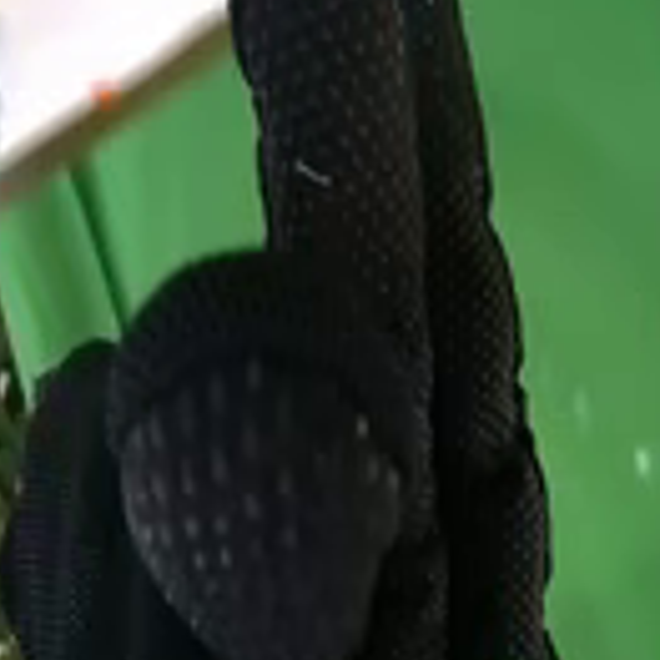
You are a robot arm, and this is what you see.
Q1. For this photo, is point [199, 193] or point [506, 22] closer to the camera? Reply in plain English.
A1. Point [506, 22] is closest.

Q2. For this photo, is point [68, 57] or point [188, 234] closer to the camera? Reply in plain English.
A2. Point [68, 57] is closest.

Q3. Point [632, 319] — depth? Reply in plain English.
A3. It's roughly 110.7 cm from the lens.

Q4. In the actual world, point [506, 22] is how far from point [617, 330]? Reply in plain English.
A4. My estimate is 39.5 cm.

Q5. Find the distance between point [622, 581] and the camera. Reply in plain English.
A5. Around 113.7 cm.

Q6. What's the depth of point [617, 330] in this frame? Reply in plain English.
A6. Maybe 111.0 cm.

